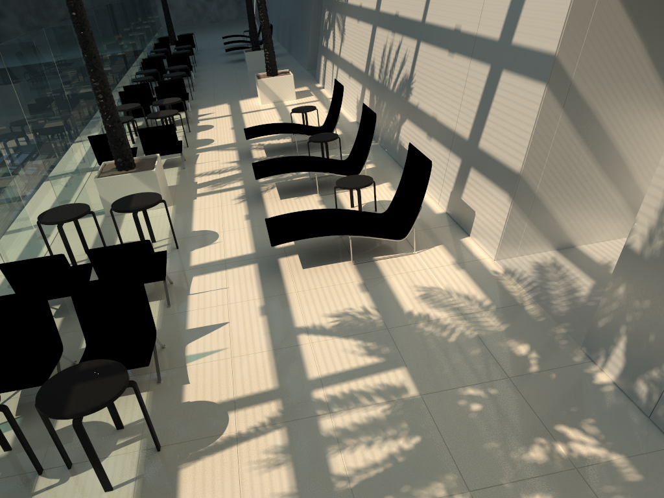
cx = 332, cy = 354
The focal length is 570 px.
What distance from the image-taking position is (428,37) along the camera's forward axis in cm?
891

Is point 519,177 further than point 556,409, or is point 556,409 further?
point 519,177

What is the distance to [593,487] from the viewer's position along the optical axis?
13.1 feet

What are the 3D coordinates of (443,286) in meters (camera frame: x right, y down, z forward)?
(1.29, -0.79, 6.54)

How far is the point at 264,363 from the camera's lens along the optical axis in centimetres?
563

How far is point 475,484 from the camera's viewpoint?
413 centimetres

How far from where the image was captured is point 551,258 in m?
6.83

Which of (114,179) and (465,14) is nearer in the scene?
(465,14)

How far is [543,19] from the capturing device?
5.88 m

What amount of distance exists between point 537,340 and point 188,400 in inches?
133

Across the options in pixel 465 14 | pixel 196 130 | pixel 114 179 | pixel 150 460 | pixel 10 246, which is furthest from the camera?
pixel 196 130

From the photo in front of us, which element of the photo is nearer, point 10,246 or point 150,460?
point 150,460

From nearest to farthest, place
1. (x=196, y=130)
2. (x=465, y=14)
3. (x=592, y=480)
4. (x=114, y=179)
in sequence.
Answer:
(x=592, y=480)
(x=465, y=14)
(x=114, y=179)
(x=196, y=130)

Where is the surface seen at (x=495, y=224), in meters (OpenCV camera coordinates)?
(1.99, -1.59, 6.89)

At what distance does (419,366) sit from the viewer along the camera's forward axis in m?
5.34

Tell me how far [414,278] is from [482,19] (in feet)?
11.5

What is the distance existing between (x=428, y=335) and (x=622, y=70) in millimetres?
3457

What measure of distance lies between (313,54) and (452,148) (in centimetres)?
1384

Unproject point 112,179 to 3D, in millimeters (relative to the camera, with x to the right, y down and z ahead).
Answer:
(-3592, -2862, 9251)

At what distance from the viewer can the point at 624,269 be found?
4.76 m

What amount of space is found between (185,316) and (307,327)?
1.52 metres

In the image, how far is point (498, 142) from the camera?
679 cm

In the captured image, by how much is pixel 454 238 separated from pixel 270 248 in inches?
98.7
